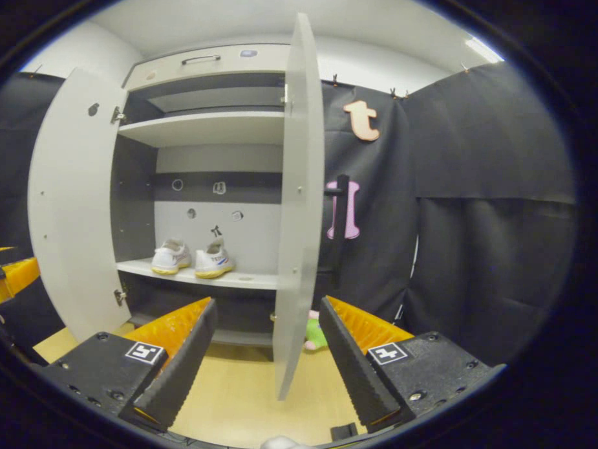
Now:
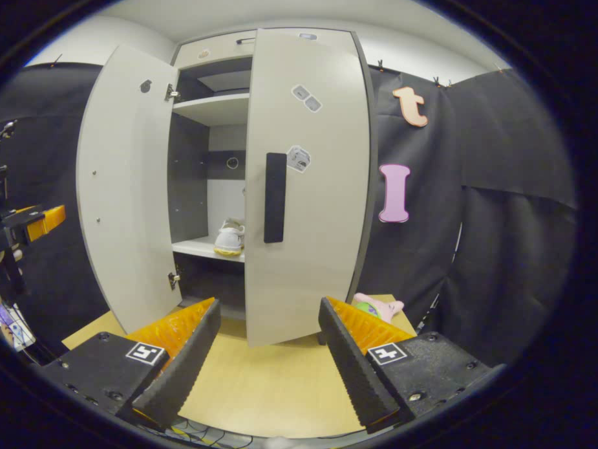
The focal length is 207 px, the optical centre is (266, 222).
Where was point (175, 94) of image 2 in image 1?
[121, 116]
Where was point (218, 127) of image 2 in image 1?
[166, 149]
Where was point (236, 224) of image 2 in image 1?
[175, 244]
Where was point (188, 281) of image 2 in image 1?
[138, 298]
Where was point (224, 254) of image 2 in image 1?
[160, 273]
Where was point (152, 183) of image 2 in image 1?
[96, 204]
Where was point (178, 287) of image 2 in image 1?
[125, 304]
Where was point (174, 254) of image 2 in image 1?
[119, 273]
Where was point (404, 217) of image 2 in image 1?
[354, 233]
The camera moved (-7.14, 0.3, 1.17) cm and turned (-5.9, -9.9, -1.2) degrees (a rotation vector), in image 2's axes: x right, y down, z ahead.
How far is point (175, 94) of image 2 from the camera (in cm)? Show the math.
In image 1: (121, 116)
Lens distortion: too large to triangulate
Estimated depth ≈ 37.0 cm
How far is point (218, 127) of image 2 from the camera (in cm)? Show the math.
In image 1: (166, 149)
Lens distortion: too large to triangulate
Estimated depth ≈ 58.8 cm
